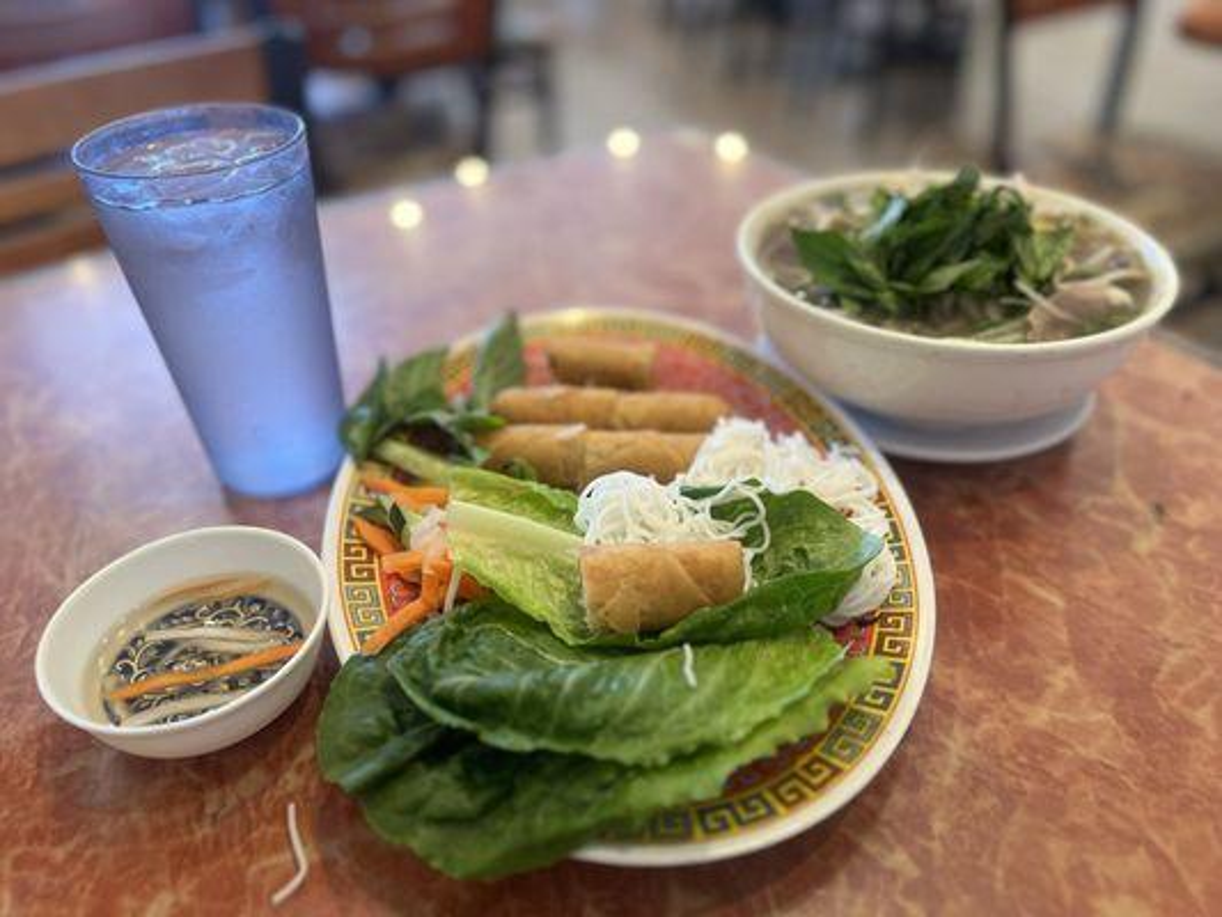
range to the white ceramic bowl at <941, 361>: 52.6 centimeters.
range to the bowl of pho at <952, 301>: 57.9 centimeters.
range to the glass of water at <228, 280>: 50.9 centimeters.
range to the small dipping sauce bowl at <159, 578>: 49.1 centimeters.
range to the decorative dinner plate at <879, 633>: 47.1 centimeters.
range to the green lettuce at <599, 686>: 41.9 centimeters.
